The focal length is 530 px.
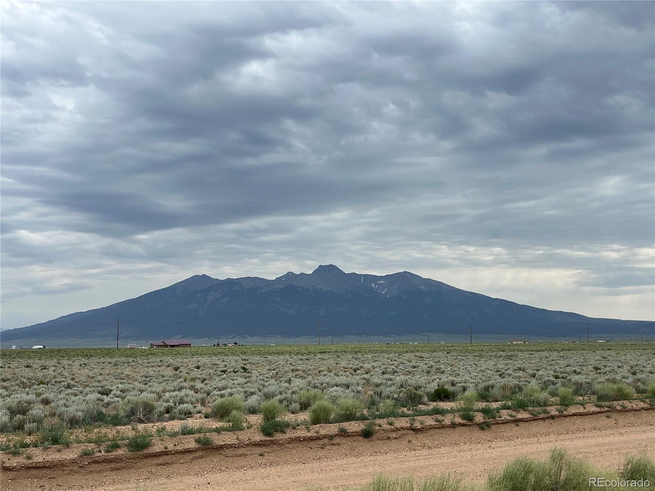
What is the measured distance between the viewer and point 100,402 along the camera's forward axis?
20250mm

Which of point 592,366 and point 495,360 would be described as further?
point 495,360

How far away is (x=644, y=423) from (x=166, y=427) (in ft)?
51.9

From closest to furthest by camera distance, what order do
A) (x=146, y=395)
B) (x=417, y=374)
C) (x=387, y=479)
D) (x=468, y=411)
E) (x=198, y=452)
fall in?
(x=387, y=479)
(x=198, y=452)
(x=468, y=411)
(x=146, y=395)
(x=417, y=374)

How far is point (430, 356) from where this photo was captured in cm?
5588

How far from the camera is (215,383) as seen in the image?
85.5 ft

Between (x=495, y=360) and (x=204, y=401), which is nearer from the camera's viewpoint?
(x=204, y=401)

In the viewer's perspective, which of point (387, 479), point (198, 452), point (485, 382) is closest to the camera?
point (387, 479)

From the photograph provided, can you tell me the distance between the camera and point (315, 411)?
1633cm

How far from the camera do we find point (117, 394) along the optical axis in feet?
72.9

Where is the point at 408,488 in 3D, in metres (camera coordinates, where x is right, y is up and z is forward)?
(1.38, -4.11, 8.90)

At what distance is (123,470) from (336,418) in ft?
21.4

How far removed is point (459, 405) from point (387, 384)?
17.7 feet

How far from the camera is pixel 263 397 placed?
21469mm

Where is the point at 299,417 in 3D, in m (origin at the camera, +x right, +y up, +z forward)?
(-0.93, -5.73, 17.48)

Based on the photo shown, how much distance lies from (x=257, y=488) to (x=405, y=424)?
6155 mm

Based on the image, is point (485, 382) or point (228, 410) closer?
point (228, 410)

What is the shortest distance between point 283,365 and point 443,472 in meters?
29.9

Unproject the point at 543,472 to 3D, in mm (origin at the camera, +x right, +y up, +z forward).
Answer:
(3926, -4127, 9539)

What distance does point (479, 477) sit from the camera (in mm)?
11562

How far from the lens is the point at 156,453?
42.7ft

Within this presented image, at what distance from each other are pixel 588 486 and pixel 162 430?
10.9 meters

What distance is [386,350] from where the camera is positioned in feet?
254
